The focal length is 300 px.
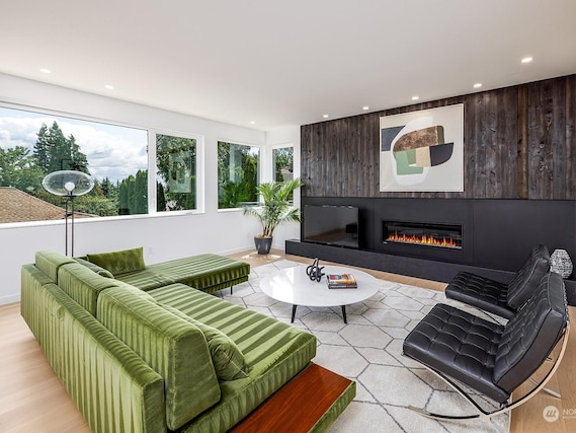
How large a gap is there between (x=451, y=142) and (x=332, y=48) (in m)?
2.51

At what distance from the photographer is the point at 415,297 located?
3.63 meters

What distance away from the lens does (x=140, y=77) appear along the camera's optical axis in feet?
12.0

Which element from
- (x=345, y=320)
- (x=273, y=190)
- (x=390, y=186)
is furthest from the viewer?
(x=273, y=190)

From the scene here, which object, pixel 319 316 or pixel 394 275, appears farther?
pixel 394 275

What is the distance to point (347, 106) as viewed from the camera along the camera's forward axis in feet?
16.0

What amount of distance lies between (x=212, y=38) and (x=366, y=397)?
3130 millimetres

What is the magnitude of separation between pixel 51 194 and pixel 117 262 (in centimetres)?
168

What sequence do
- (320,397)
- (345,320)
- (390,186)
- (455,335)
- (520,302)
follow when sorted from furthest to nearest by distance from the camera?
(390,186)
(345,320)
(520,302)
(455,335)
(320,397)

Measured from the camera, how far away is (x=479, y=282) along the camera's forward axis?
301 centimetres

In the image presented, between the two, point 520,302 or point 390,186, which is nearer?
point 520,302

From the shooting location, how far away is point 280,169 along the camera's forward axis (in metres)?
6.83

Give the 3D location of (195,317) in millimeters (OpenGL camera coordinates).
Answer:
(-671, -745, -2218)

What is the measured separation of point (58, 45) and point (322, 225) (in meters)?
4.45

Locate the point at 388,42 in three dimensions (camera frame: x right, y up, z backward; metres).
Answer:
(0.94, 1.62, -2.74)

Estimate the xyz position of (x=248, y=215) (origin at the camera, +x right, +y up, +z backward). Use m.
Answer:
(-0.85, 0.02, -6.58)

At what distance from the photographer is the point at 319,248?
5.71m

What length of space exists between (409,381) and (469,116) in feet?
12.3

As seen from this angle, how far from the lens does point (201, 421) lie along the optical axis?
1.19 m

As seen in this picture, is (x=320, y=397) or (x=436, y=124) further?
(x=436, y=124)

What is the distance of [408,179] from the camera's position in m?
4.78

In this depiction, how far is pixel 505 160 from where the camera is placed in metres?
3.90

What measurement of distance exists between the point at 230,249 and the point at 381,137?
12.0ft
